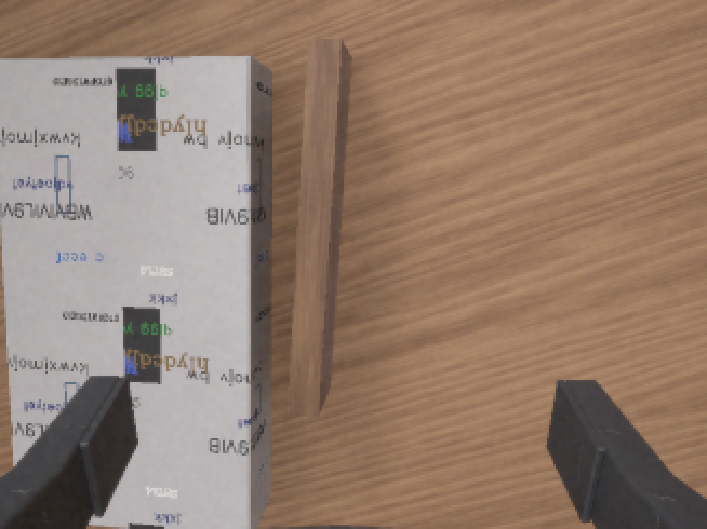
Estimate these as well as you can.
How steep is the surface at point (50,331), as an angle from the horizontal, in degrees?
0 deg.
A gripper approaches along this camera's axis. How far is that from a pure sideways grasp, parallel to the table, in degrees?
79 deg.
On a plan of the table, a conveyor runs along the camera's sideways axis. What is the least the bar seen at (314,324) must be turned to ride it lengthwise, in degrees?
86 deg.
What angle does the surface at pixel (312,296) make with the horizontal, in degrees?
0 deg.
